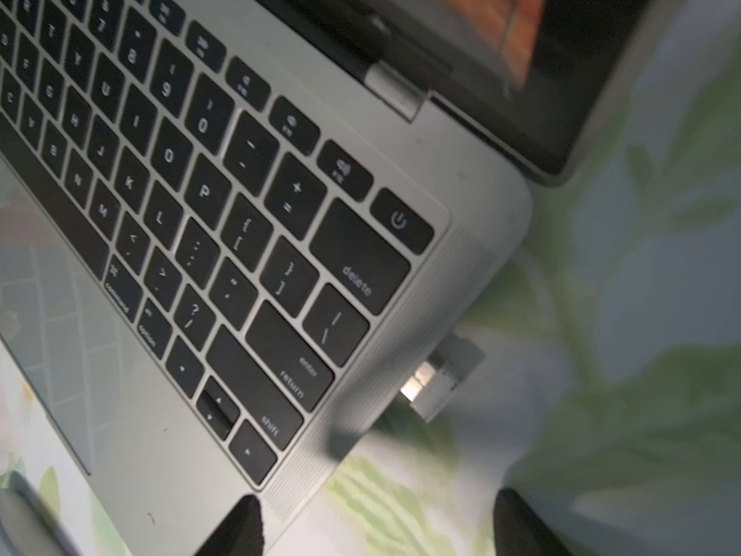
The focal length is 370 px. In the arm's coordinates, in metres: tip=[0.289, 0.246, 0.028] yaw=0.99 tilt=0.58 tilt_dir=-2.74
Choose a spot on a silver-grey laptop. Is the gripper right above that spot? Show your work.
Silver-grey laptop: at (218, 160)
Spot straight below the gripper: (396, 471)
Error right in the picture: about -0.057 m
Error up in the picture: about 0.085 m
Picture right, in the arm's axes = (cos(yaw), sin(yaw)) = (cos(0.99), sin(0.99)) = (0.549, 0.836)
Picture up, in the arm's axes = (-sin(yaw), cos(yaw)) = (-0.836, 0.549)
Move = error right * picture right + error up * picture up = -0.057 * (0.549, 0.836) + 0.085 * (-0.836, 0.549) = (-0.102, -0.001) m
Goal = tip + move = (0.289, 0.246) + (-0.102, -0.001) = (0.187, 0.245) m
Distance to move = sqrt((-0.102)^2 + (-0.001)^2) = 0.102 m
Lined up (within 0.02 m)? 0.102 >= 0.02, so no
